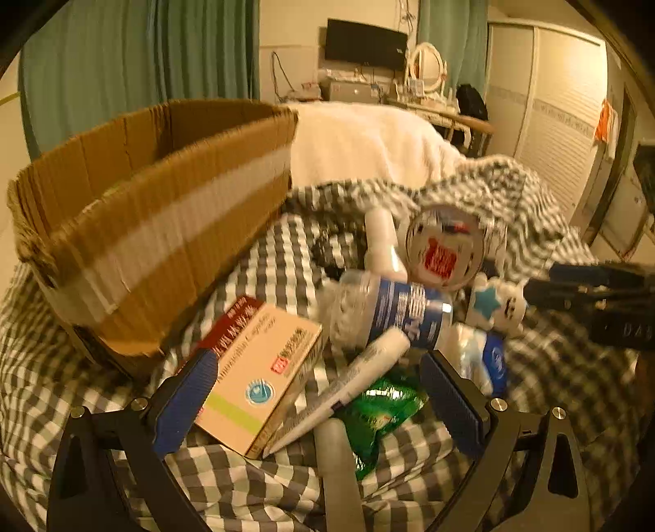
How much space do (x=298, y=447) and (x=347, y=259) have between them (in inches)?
7.48

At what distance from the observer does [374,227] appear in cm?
25.5

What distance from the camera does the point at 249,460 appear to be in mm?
111

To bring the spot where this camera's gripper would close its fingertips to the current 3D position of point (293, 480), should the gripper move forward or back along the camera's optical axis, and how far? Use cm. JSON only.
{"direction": "back", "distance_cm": 2.2}

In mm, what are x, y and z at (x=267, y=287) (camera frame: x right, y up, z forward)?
(-46, -7, 229)

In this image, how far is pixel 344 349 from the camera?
192 mm

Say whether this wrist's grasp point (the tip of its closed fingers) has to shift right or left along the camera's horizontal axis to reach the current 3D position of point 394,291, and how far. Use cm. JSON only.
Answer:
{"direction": "right", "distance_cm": 5.4}

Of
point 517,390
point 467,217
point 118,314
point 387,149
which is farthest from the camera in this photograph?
point 387,149

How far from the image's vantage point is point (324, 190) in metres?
0.306

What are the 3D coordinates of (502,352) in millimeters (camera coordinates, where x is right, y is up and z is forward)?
(156, -60, 165)

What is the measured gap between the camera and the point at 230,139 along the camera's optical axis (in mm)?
143

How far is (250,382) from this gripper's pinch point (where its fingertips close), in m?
0.052

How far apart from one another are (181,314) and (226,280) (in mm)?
72

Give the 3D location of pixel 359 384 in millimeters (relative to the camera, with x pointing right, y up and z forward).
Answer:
(24, -61, 140)

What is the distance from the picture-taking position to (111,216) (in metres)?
0.081

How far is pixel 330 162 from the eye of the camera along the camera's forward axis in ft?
1.286

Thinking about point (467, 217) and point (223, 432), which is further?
point (467, 217)

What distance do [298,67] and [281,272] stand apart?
2.206 meters

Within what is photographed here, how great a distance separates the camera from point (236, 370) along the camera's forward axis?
0.149 meters

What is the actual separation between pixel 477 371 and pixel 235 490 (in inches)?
6.80

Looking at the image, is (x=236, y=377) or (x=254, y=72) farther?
(x=254, y=72)

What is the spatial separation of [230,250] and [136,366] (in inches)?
4.75

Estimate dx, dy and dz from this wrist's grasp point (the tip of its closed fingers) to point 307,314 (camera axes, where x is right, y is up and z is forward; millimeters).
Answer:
(-9, 5, 88)

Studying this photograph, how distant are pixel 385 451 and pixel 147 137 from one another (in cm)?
44.6

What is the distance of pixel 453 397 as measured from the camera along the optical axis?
2.92 inches

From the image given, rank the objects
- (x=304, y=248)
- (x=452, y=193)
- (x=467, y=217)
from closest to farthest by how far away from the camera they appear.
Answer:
(x=467, y=217) < (x=304, y=248) < (x=452, y=193)

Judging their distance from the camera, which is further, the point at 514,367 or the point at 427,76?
the point at 427,76
